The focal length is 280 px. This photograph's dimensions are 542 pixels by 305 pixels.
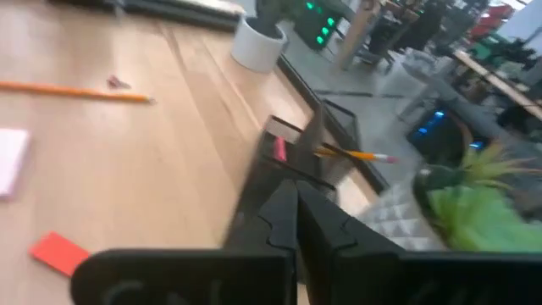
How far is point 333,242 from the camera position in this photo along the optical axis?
62 millimetres

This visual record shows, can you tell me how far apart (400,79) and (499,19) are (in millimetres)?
1199

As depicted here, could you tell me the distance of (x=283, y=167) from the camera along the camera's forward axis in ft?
1.07

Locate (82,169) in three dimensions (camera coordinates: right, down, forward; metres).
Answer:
(-0.185, 0.017, 0.269)

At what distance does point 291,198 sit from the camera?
8.6 centimetres

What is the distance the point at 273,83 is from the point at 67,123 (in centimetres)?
36.1

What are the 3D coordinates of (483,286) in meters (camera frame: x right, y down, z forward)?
(0.027, 0.017, 0.035)

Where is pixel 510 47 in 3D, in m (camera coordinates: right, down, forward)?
(2.507, -1.088, 2.841)

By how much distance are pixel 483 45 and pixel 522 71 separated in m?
0.46

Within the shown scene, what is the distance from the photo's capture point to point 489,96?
2724mm

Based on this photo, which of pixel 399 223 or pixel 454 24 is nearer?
pixel 399 223

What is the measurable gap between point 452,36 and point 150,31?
399.0cm

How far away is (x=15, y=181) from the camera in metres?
0.23

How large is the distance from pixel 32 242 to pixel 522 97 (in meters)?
3.39

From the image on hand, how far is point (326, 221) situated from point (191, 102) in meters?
0.37

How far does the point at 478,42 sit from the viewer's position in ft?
9.77

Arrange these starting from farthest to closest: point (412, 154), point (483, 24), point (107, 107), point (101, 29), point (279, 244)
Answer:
point (483, 24), point (412, 154), point (101, 29), point (107, 107), point (279, 244)

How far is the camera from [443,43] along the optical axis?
3459mm

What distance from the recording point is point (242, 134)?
40.9 cm

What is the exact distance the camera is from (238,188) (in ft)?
1.11

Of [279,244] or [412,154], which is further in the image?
[412,154]

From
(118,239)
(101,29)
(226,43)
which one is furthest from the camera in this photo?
(226,43)
